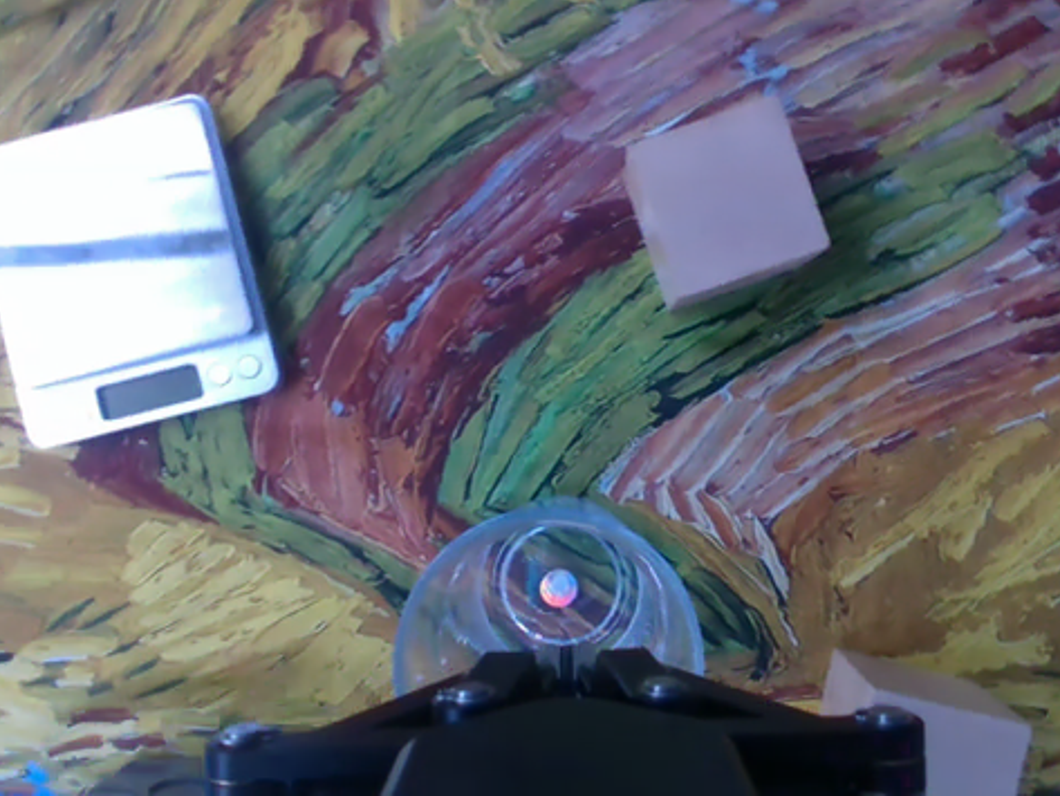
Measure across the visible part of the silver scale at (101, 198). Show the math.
Real size ≈ 12.4 cm
Opposite edges: (83, 124), (157, 418)
Size in the image = √((157 − 83)² + (418 − 124)²) = 303 px
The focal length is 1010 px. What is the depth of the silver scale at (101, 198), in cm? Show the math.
Distance = focal length × real size / size in the image = 1010 × 12.4 / 303 = 41.3 cm
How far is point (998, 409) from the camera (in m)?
0.419
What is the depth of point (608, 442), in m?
0.422
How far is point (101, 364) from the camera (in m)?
0.415
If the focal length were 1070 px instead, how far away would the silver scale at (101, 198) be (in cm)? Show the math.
Distance = focal length × real size / size in the image = 1070 × 12.4 / 303 = 43.8 cm
